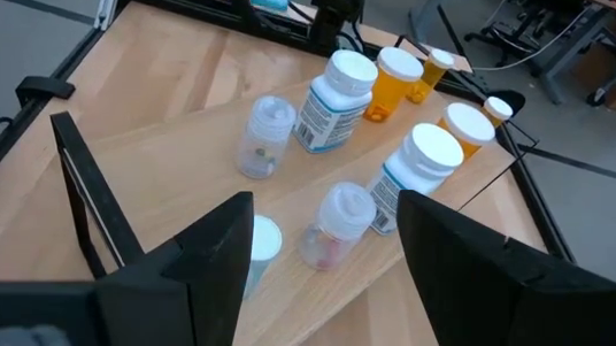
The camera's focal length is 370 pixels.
Input: Width of the small white-capped bottle seen at column 262, row 145 please.
Output: 1.2 inches
Input: I need the width of the white cap seen at column 398, row 62.
Output: 1.7 inches
Input: Need depth of the white cap seen at column 398, row 62 from the camera.
Output: 13.6 inches
